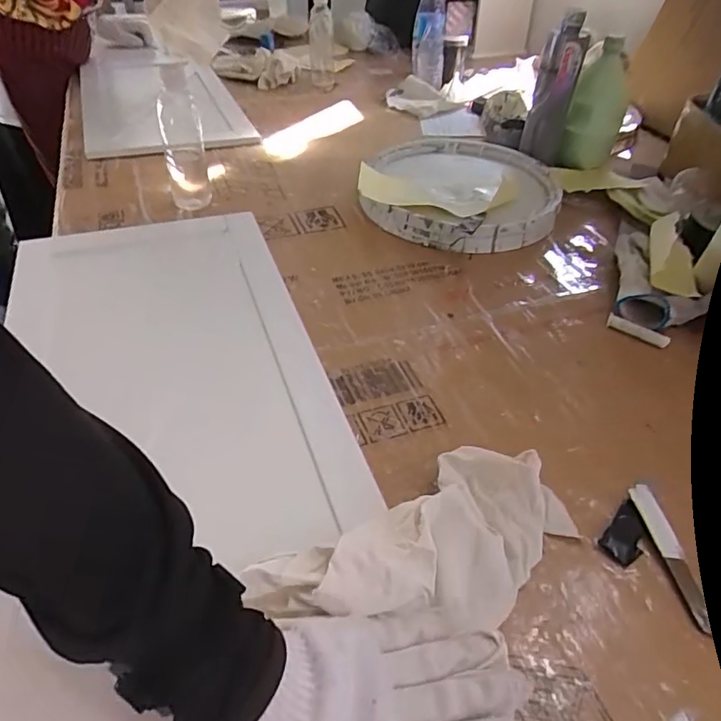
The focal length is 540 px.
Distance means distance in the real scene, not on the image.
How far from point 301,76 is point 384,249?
31.55 inches

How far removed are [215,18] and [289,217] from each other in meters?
0.55

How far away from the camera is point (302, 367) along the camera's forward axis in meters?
0.53

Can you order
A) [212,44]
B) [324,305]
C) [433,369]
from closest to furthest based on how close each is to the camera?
[433,369] → [324,305] → [212,44]

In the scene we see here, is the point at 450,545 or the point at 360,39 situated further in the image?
the point at 360,39

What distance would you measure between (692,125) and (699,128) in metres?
0.02

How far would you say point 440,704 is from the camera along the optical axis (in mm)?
301

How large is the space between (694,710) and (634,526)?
125 mm

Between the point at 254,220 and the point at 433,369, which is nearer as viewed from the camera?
the point at 433,369

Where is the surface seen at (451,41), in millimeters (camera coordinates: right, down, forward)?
(193, -675, 1133)

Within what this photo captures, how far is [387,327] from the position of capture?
597 mm

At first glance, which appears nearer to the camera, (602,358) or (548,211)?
(602,358)

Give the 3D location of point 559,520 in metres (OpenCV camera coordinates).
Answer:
(0.158, 0.126, 0.424)

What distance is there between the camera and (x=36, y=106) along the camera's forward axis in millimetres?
1205

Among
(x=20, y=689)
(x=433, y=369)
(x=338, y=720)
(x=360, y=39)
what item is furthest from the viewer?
(x=360, y=39)

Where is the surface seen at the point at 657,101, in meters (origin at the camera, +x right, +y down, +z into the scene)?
(0.602, -0.524, 1.084)

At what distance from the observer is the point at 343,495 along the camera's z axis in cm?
41.5

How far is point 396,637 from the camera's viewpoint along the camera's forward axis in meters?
0.32

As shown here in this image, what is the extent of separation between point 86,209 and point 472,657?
77.4cm

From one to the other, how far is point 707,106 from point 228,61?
99.0 centimetres

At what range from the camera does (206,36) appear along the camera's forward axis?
982 millimetres

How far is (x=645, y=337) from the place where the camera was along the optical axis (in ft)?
1.93

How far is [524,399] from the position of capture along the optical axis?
52.4cm
